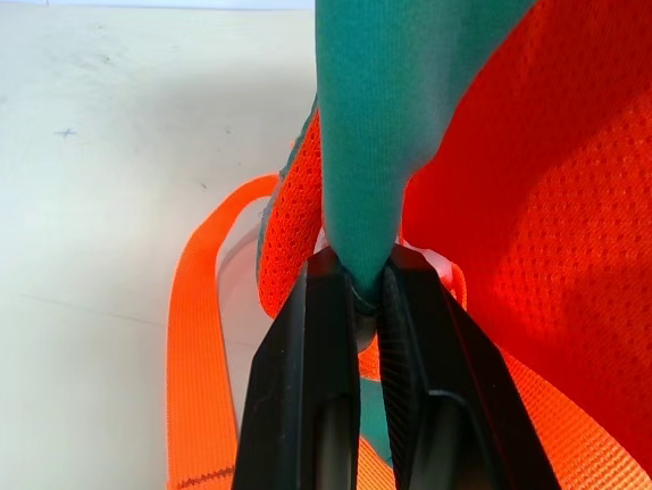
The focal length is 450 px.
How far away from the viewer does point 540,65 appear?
94 millimetres

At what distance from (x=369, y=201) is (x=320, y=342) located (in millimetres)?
24

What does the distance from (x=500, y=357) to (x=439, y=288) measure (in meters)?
0.014

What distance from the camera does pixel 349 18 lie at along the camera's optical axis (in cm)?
6.0

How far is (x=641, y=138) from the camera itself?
8.9cm

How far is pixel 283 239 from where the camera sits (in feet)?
0.312

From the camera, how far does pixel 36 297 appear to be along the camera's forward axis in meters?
0.182

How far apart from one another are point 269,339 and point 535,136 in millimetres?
76

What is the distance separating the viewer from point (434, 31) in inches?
2.39

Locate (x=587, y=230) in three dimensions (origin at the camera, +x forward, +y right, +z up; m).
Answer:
(0.103, 0.060, 0.003)

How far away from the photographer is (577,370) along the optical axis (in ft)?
0.379

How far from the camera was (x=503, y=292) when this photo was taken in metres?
0.126

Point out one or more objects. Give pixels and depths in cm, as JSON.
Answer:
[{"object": "teal strap", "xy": [394, 101], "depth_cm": 6.4}]

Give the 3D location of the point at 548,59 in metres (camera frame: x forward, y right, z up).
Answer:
(0.092, 0.046, 0.039)

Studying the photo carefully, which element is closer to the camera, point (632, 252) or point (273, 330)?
point (273, 330)

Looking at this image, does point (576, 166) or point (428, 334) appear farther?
point (576, 166)

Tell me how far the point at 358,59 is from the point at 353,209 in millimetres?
24
